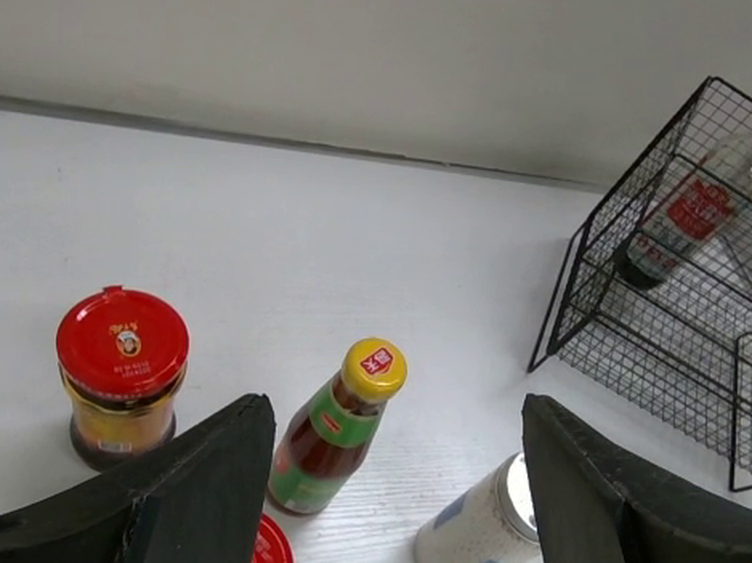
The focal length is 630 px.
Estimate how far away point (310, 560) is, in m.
0.441
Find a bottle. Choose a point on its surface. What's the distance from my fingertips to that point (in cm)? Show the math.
Where the fingertips would meet: pixel (396, 406), depth ≈ 14.9 cm
Bottle: pixel (323, 449), depth ≈ 36.7 cm
Ahead = object depth - fingertip depth = 36.7 - 14.9 = 21.8 cm
Right of the fingertips ≈ -5.2 cm
Down from the fingertips ≈ 4.9 cm
Distance = √(ahead² + right² + down²) = √(21.8² + (-5.2)² + 4.9²) = 22.9 cm
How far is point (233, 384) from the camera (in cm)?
48.8
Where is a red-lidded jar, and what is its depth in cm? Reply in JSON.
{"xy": [122, 340], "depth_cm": 33.3}
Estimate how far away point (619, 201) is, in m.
0.709
